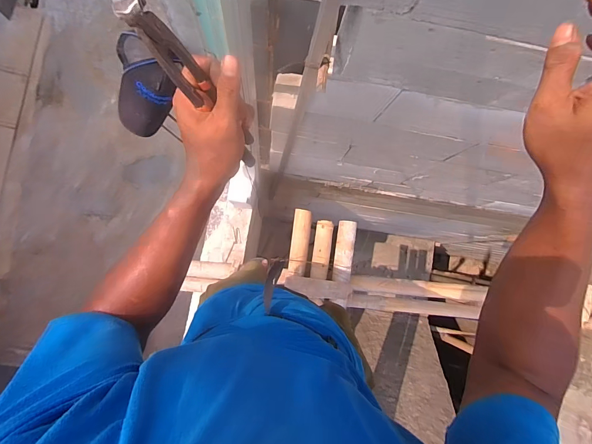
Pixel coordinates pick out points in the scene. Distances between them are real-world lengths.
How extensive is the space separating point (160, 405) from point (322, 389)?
16.6 cm

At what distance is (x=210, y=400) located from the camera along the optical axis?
0.267m

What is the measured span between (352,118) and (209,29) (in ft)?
1.840

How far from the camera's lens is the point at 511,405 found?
0.335 meters

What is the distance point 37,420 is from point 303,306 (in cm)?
42.0

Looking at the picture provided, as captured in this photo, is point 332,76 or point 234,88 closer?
point 234,88

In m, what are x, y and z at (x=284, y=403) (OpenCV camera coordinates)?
(-0.010, 0.160, 0.292)

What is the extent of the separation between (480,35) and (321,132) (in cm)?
59.6

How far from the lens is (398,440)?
32.5 cm

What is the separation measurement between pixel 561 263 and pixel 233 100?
1.173ft

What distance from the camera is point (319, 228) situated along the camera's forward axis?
154.9cm

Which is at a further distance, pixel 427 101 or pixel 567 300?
pixel 427 101

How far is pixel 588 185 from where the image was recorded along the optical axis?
291 millimetres

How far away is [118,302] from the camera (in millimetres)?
401

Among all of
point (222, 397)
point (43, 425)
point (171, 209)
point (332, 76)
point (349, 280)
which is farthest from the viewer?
point (349, 280)

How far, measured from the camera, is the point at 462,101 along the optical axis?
0.753 metres

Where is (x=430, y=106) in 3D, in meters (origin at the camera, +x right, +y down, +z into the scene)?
(0.324, -0.279, 0.801)

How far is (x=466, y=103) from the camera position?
0.754 m

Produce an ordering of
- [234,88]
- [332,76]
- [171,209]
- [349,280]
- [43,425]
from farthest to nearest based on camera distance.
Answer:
1. [349,280]
2. [332,76]
3. [171,209]
4. [234,88]
5. [43,425]

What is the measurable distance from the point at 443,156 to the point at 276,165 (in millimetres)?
705

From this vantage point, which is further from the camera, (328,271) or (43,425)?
(328,271)

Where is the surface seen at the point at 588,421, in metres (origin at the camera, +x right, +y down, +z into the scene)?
(1.571, 1.075, 1.792)

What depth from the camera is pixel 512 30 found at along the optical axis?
21.13 inches
